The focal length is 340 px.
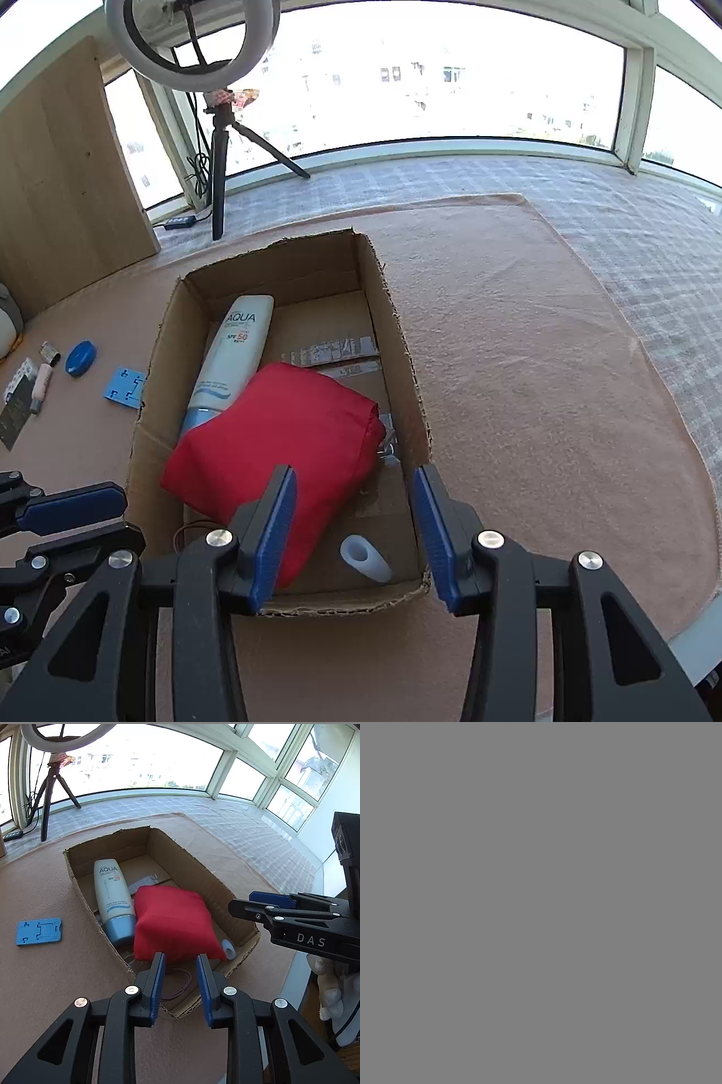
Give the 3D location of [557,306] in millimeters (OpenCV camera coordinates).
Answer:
(180, -54, 278)

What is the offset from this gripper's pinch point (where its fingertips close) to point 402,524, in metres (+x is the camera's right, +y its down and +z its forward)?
(0.026, 0.049, 0.057)

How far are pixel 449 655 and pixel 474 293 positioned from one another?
0.924 ft

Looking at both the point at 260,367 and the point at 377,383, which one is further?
the point at 260,367

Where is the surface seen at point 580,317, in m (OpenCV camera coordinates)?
(0.201, -0.043, 0.267)

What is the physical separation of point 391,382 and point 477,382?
0.223ft

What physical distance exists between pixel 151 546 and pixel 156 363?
12.7 centimetres

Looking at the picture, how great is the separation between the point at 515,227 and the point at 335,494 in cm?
35.8

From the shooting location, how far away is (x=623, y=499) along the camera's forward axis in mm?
170

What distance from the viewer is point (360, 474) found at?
0.571 ft

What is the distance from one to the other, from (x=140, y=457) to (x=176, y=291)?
146 millimetres

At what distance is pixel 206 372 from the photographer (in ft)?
0.77

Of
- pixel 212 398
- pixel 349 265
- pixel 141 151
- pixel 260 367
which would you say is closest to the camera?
pixel 212 398

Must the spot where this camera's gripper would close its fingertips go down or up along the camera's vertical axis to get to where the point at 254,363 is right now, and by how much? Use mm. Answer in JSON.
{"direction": "up", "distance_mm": 45}

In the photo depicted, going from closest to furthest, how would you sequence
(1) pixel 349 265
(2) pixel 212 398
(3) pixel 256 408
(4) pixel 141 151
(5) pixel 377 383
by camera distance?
1. (3) pixel 256 408
2. (2) pixel 212 398
3. (5) pixel 377 383
4. (1) pixel 349 265
5. (4) pixel 141 151

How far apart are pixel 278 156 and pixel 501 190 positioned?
33.2 centimetres

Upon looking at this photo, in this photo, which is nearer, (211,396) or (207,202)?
(211,396)

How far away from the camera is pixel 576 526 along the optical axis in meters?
0.17

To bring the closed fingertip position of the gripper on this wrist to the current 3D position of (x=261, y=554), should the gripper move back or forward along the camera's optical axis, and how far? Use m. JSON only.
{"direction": "back", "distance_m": 0.055}

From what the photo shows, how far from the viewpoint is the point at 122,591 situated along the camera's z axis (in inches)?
1.90

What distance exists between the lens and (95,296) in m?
0.41

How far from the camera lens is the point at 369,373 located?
0.25 m

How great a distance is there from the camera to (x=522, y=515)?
0.18 m

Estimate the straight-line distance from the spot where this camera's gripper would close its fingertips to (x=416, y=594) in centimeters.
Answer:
5.5

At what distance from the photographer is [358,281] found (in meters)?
0.30

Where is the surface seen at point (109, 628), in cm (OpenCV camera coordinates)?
(-5.0, 5.1, 3.7)
